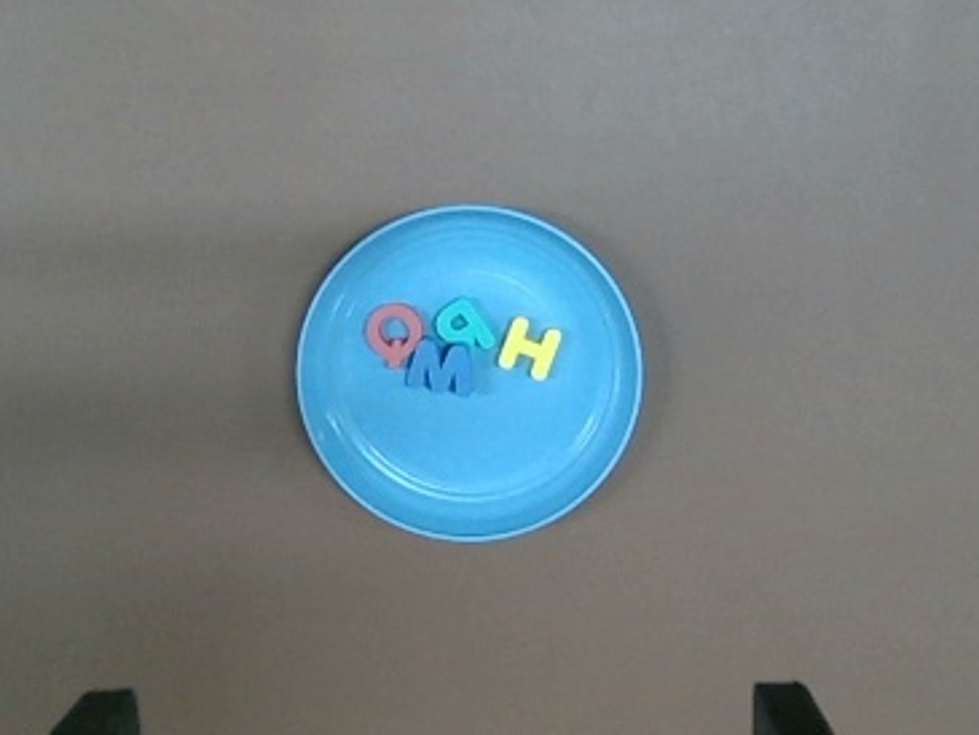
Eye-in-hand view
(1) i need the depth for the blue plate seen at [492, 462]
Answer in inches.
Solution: About 24.5 in.
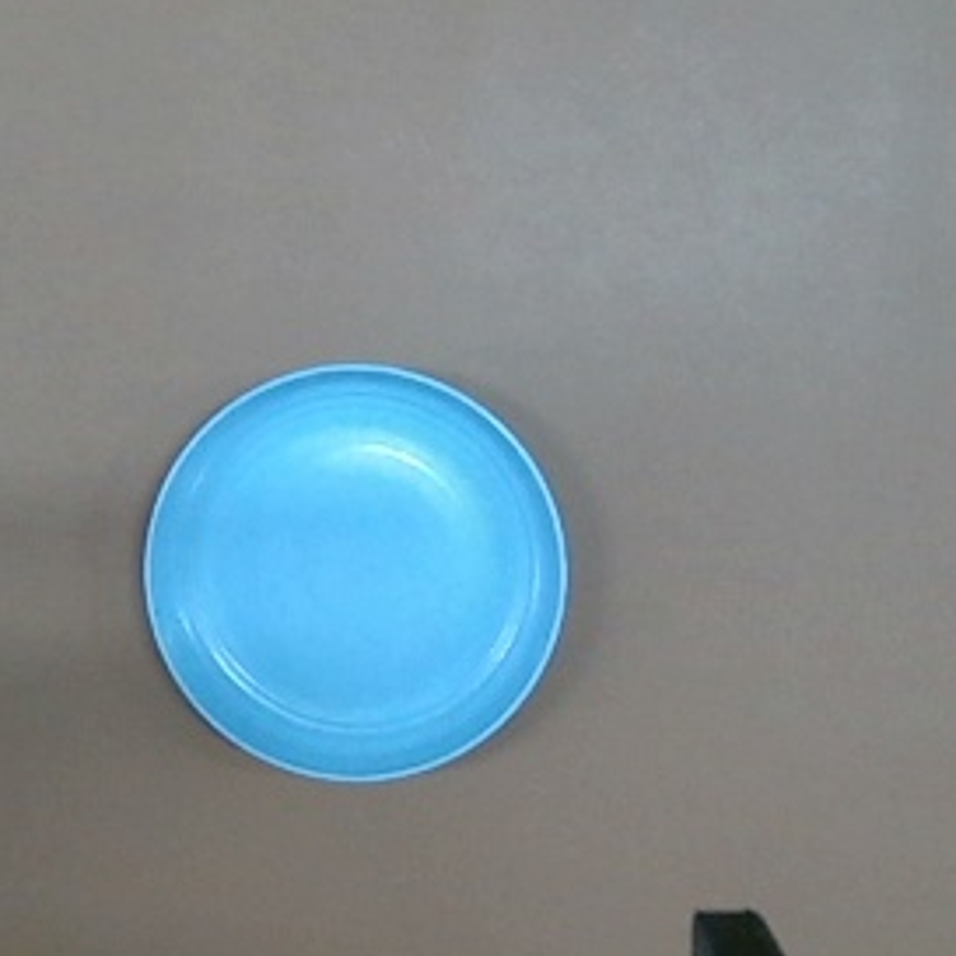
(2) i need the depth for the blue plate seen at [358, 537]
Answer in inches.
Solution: About 25.6 in.
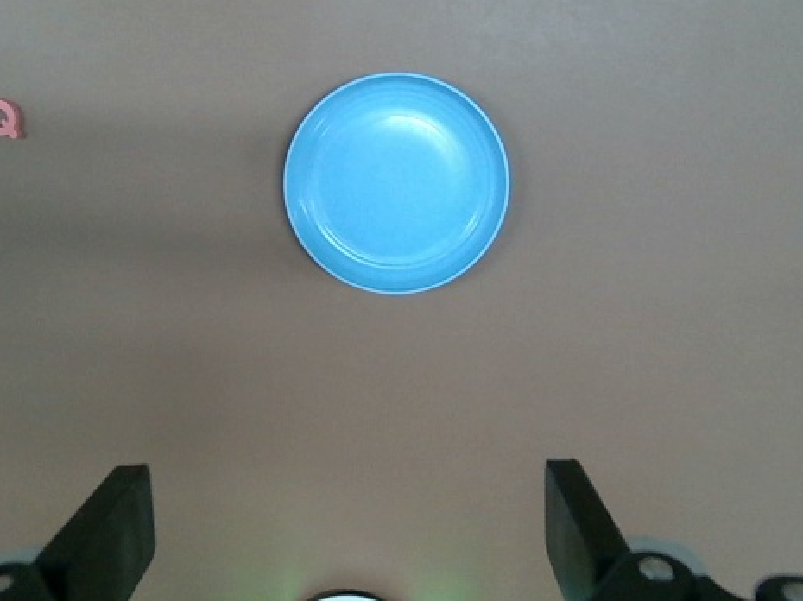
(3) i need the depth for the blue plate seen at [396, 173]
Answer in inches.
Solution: About 23.7 in.
